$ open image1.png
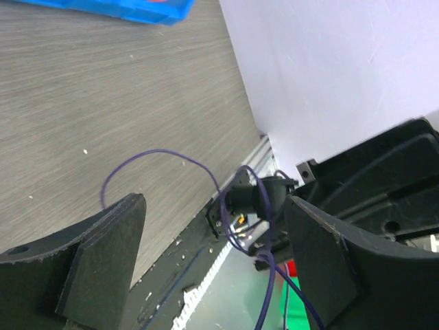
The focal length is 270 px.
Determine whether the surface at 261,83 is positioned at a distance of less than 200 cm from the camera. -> yes
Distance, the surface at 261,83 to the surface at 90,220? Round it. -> Straight line: 72 cm.
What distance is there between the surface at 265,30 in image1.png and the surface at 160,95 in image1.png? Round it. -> 39 cm
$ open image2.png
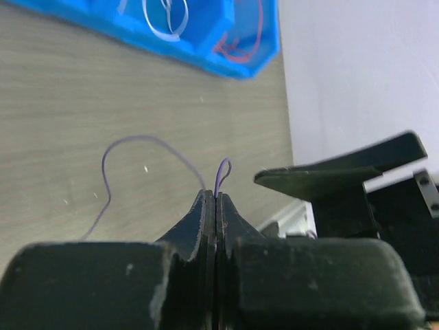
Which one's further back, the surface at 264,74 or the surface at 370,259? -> That's the surface at 264,74.
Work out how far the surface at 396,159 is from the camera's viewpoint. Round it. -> 19 cm from the camera.
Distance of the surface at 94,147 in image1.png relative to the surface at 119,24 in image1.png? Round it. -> Close to 19 cm.
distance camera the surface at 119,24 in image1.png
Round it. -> Around 40 cm.
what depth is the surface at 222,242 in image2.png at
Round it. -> 8 cm, roughly.
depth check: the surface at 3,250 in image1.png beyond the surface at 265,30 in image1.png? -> no
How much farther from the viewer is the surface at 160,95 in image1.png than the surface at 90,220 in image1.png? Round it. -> The surface at 160,95 in image1.png sits 36 cm further back.
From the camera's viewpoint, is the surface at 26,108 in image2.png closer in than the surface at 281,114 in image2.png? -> yes
